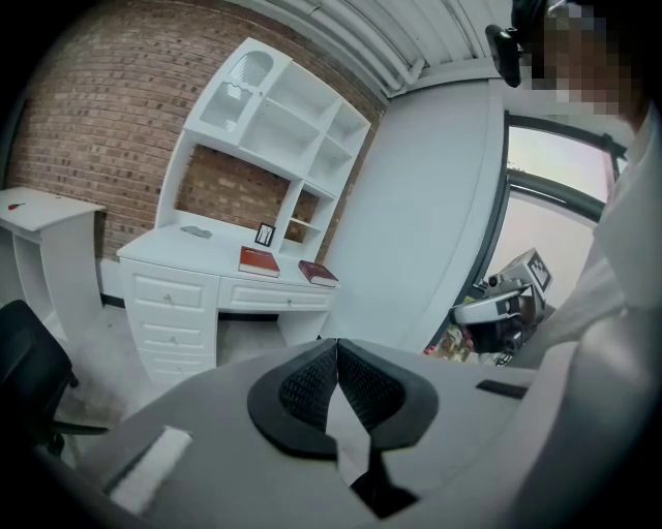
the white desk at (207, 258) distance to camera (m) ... 0.53
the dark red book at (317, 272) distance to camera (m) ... 0.82
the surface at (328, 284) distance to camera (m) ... 0.81
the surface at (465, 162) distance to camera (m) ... 0.70
